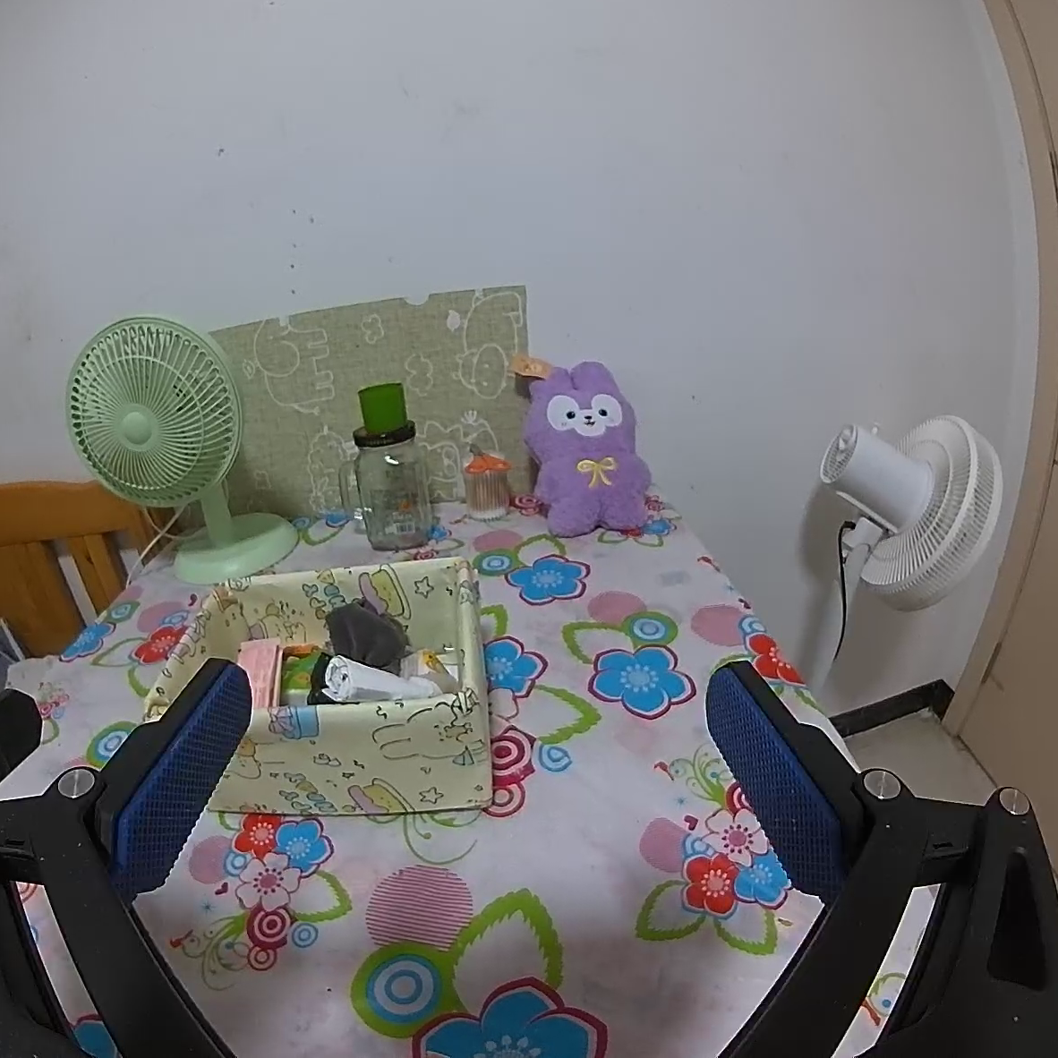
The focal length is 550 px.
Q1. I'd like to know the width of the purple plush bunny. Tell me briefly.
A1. Looks like 118 millimeters.

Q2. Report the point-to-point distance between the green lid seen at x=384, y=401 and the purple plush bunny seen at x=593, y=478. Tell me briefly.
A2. Just about 247 millimeters.

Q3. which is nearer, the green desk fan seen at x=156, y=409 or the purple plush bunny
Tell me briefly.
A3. Looks like the green desk fan.

